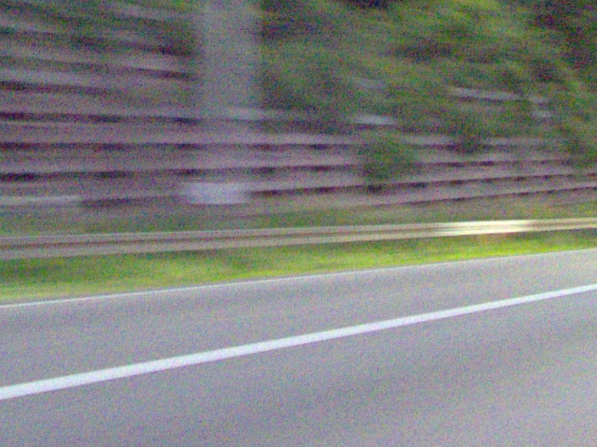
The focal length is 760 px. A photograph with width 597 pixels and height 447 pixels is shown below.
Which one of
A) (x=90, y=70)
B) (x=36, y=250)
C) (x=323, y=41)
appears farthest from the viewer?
(x=323, y=41)

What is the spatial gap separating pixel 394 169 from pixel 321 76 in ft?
11.4

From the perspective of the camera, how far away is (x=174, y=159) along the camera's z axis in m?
17.5

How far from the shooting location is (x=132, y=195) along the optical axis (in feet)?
54.1

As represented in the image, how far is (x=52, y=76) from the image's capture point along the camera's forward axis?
50.1 ft

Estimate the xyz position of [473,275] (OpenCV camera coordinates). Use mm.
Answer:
(3039, 871, 14151)

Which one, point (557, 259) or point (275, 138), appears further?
point (275, 138)

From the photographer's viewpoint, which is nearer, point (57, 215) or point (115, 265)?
point (115, 265)

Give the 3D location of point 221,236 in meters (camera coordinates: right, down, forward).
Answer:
(-1.38, 0.21, 13.31)

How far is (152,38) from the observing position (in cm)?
1790

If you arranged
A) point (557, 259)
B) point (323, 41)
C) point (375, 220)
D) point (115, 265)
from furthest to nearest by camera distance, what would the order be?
point (323, 41)
point (375, 220)
point (557, 259)
point (115, 265)

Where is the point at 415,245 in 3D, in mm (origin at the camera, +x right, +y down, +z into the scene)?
(2615, 476, 18088)

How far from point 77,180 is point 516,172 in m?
19.4

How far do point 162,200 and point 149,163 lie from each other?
0.87 meters

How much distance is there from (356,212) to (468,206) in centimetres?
824

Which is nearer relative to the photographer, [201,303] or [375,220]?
[201,303]

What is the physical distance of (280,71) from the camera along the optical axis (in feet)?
66.9

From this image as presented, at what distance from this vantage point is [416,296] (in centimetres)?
1108

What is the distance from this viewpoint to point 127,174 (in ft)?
55.3

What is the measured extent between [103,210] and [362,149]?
377 inches

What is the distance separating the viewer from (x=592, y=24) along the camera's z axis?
45.5 meters

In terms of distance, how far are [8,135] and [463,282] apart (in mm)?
8861

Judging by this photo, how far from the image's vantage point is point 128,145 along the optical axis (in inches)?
664
